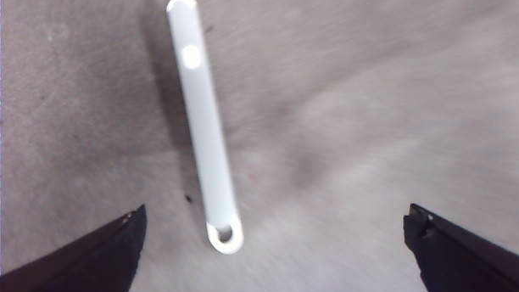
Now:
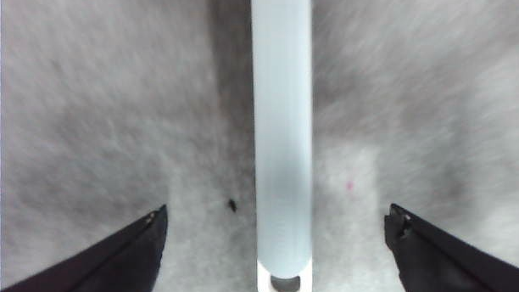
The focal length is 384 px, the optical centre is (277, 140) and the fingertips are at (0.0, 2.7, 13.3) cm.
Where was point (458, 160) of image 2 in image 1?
[303, 152]
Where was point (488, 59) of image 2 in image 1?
[306, 101]
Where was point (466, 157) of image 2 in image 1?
[307, 150]
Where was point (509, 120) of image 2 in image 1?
[324, 129]
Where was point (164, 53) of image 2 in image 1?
[137, 121]
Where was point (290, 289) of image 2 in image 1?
[229, 236]
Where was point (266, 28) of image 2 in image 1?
[193, 98]
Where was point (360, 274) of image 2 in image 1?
[267, 224]
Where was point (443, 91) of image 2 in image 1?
[288, 118]
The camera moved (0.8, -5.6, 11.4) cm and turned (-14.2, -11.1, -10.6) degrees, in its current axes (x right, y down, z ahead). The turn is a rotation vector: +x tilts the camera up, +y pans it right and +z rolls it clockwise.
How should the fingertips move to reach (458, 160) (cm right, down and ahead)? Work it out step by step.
Match in image 1: (303, 152)
Lens distortion: small
Without the rotation = (303, 152) rotated by (14.2, 11.1, 10.6) degrees = (387, 67)
Shift in y = 67 - 160 = -93 px
Pixels from centre = 67 - 140 = -73 px
Depth = (focal length * move down - pixels from centre * move ahead) / shift = (384 * (-5.6) - (-73) * 11.4) / (-93) = (-2150.4 - (-832.2)) / (-93) = -1318.2 / (-93) = 14.2 cm
Right of the camera = (x - centre x) * depth / focal length = (458 - 277) * 14.2 / 384 = 6.7 cm
Down from the camera = (y - centre y) * depth / focal length = (160 - 140) * 14.2 / 384 = 0.7 cm
From the fingertips = (right, down, depth) - fingertips = (6.7, 0.7, 14.2) - (0.0, 2.7, 13.3) = (6.7, -2.0, 0.9) cm
Between the fingers? no
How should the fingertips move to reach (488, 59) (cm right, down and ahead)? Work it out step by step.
Match in image 1: (306, 101)
Lens distortion: small
Without the rotation = (306, 101) rotated by (14.2, 11.1, 10.6) degrees = (404, 11)
Shift in x = 404 - 488 = -84 px
Pixels from centre = 404 - 277 = 127 px
Depth = (focal length * move right - pixels from centre * move ahead) / shift = (384 * 0.8 - 127 * 11.4) / (-84) = (307.2 - 1447.8) / (-84) = -1140.6 / (-84) = 13.6 cm
Right of the camera = (x - centre x) * depth / focal length = (488 - 277) * 13.6 / 384 = 7.5 cm
Down from the camera = (y - centre y) * depth / focal length = (59 - 140) * 13.6 / 384 = -2.9 cm
From the fingertips = (right, down, depth) - fingertips = (7.5, -2.9, 13.6) - (0.0, 2.7, 13.3) = (7.5, -5.6, 0.3) cm
Between the fingers? no
